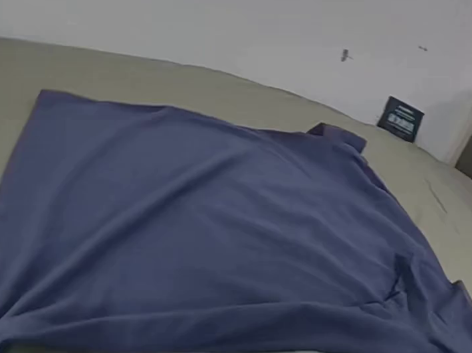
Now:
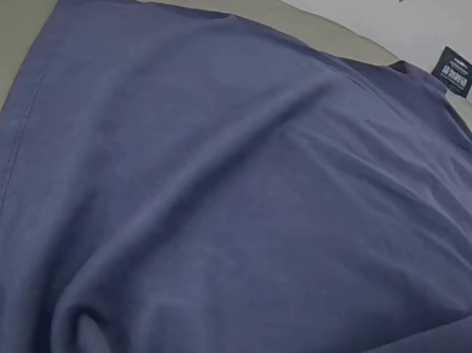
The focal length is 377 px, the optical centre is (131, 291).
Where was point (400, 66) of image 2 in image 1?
[318, 129]
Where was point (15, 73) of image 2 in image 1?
[2, 170]
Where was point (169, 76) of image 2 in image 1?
[105, 168]
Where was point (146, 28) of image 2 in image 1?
[97, 126]
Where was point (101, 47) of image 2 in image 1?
[61, 146]
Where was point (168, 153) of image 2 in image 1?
[93, 223]
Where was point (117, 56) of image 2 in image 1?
[71, 153]
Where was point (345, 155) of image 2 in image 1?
[229, 213]
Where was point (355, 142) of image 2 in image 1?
[245, 202]
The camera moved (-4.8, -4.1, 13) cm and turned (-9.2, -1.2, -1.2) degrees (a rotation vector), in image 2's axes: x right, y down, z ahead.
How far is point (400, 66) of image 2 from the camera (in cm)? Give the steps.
In image 1: (318, 129)
Lens distortion: too large to triangulate
Estimated depth ≈ 41.6 cm
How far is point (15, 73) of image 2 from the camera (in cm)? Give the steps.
In image 1: (2, 170)
Lens distortion: too large to triangulate
Estimated depth ≈ 23.5 cm
